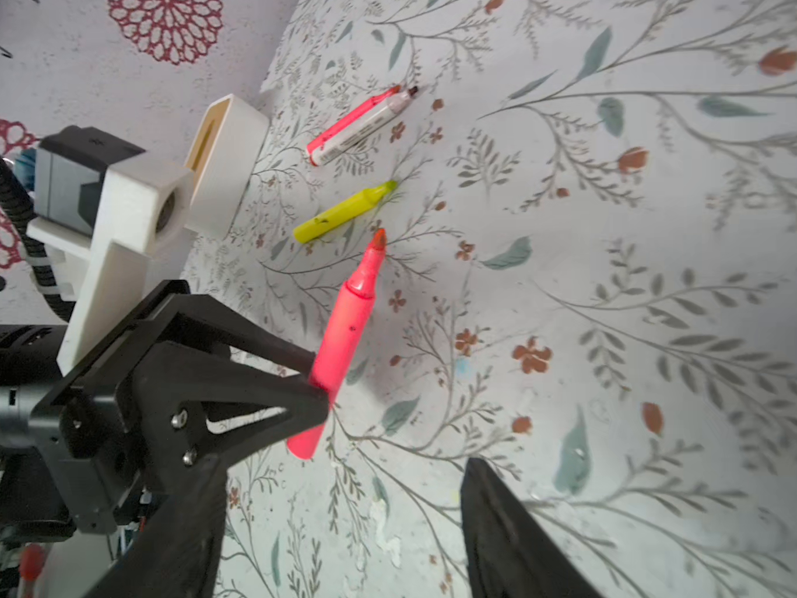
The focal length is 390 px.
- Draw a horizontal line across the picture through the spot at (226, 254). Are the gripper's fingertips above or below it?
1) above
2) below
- 2)
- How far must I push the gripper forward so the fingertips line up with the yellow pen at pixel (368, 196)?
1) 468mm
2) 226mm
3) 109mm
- 2)
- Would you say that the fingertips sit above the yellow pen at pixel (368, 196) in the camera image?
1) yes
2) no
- 2)
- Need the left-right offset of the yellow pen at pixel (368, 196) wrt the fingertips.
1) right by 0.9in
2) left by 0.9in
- 1)
